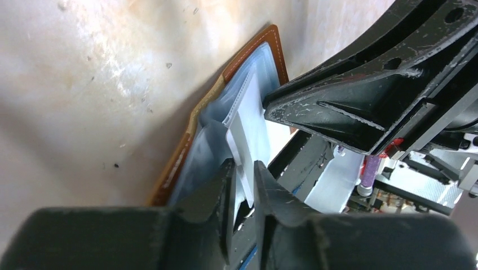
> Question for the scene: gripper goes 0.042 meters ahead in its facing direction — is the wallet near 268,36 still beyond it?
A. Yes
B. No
A
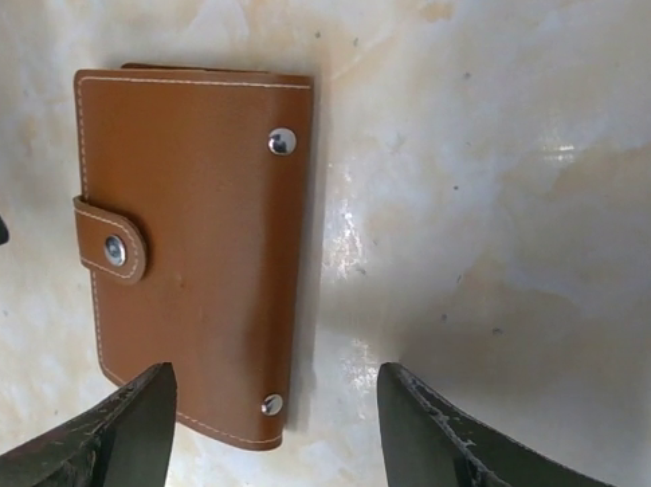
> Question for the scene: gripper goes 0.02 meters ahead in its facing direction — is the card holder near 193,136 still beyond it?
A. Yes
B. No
A
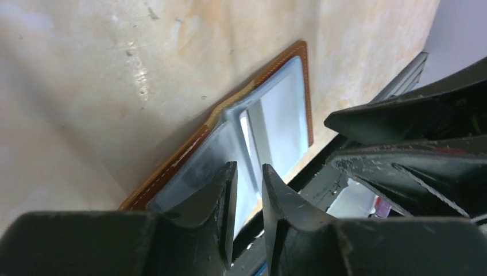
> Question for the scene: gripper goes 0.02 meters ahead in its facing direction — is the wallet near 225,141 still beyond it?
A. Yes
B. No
B
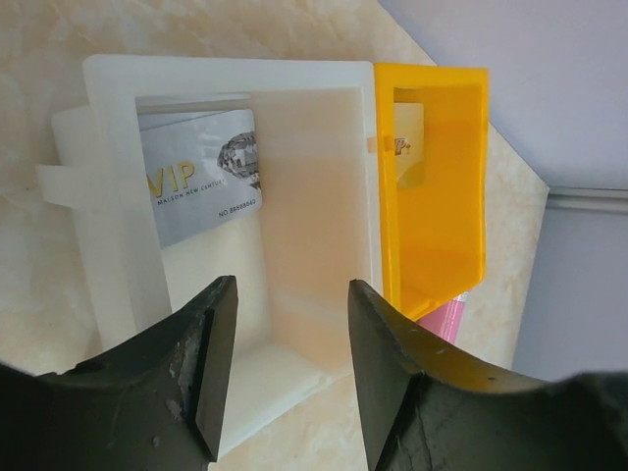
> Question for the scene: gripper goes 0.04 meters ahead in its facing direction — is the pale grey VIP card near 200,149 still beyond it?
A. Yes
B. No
A
